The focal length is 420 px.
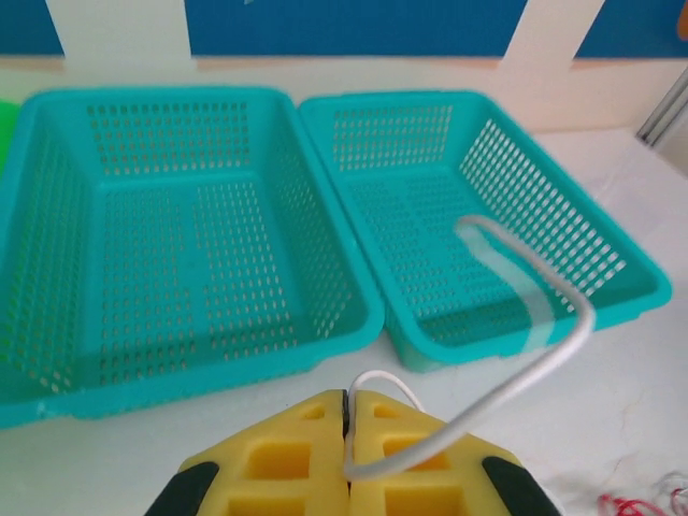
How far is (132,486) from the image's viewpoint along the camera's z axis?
0.992 ft

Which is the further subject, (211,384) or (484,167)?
(484,167)

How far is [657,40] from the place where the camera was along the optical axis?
0.644m

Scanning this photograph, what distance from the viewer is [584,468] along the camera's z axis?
1.171 ft

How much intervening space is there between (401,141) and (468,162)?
9.8 cm

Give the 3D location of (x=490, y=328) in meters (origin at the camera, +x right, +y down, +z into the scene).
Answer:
(0.150, 0.073, 0.434)

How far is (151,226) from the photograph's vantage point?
45.6 centimetres

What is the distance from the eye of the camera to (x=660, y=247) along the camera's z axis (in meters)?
0.564

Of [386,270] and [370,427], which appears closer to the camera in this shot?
[370,427]

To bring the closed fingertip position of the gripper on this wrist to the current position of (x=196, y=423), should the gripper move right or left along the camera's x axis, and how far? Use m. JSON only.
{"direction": "left", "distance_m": 0.120}

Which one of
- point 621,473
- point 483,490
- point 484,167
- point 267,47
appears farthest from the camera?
point 484,167

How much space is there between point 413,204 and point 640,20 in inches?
17.41

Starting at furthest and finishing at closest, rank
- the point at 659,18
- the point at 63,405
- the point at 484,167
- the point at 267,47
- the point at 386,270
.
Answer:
the point at 659,18
the point at 484,167
the point at 267,47
the point at 386,270
the point at 63,405

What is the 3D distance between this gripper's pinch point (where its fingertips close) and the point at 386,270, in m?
0.240

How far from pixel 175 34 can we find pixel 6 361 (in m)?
0.355

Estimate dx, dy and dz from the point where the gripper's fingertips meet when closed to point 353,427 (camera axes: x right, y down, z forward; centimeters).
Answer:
(0.0, -0.5, -1.9)

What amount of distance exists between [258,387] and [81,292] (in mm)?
184

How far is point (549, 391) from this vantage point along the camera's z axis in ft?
1.310

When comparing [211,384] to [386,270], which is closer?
[211,384]

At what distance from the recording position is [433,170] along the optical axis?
1.947 ft

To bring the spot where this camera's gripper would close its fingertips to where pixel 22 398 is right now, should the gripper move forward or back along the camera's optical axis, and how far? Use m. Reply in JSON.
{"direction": "forward", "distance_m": 0.165}

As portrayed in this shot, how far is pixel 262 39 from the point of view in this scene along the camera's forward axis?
0.475 m

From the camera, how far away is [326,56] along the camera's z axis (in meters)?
0.512

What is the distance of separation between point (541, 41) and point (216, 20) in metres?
0.436

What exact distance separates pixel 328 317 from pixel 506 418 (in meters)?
0.184

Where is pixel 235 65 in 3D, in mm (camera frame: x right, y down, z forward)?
(-126, -223, 488)

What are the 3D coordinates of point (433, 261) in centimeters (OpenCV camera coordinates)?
(10.2, 0.5, 48.3)
